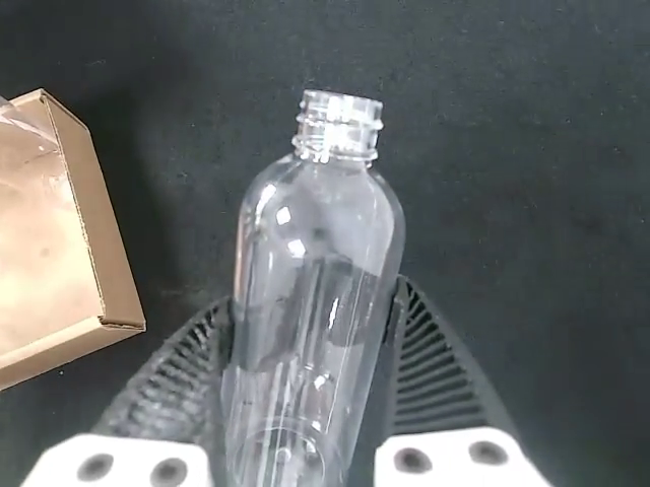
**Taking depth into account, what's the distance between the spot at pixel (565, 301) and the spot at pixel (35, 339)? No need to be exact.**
32 centimeters

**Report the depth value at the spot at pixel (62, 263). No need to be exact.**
30 centimeters

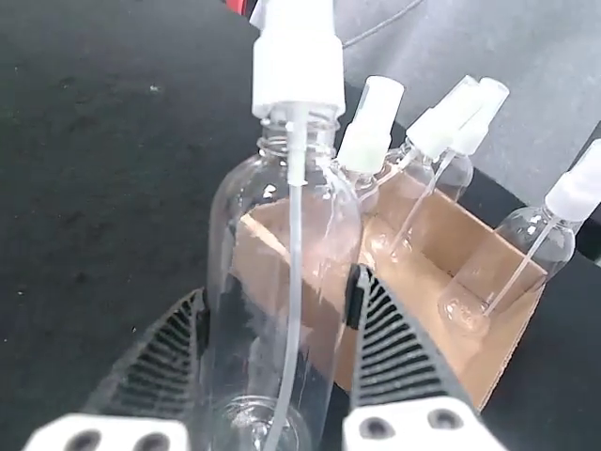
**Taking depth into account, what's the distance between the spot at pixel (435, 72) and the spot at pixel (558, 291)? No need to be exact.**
31 centimeters

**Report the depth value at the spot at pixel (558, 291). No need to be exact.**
35 centimeters

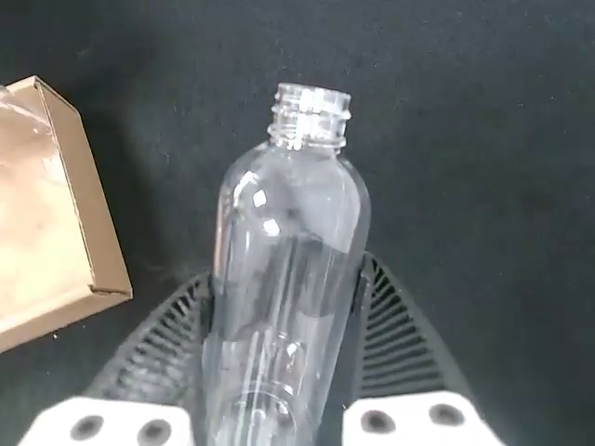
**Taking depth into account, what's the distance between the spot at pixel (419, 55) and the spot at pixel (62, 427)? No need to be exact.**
29 centimeters

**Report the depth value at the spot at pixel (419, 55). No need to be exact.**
29 centimeters

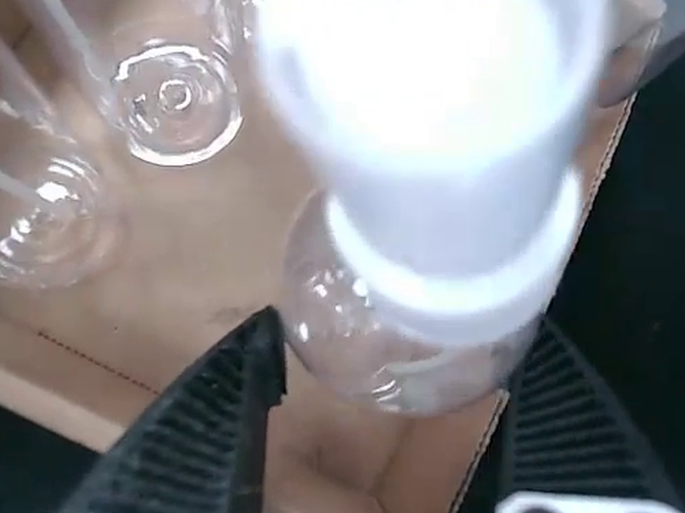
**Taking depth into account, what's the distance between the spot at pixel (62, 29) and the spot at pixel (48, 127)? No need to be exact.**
3 centimeters

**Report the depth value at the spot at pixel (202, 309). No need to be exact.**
17 centimeters

